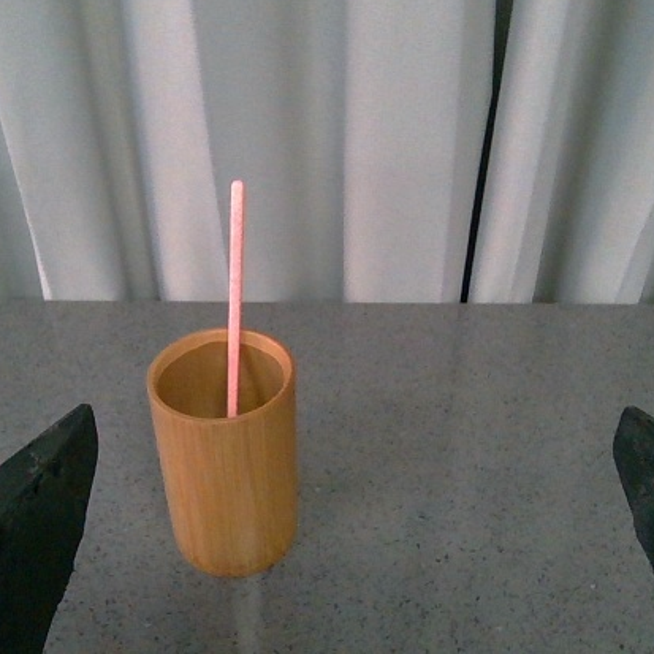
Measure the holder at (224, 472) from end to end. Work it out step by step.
True size ≈ 14.7 cm
Edges: (220, 328), (224, 573)
Apparent size = sqrt((224 - 220)^2 + (573 - 328)^2) = 245 px
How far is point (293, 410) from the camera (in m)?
0.350
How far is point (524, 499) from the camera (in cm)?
42.9
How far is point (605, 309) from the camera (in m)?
0.632
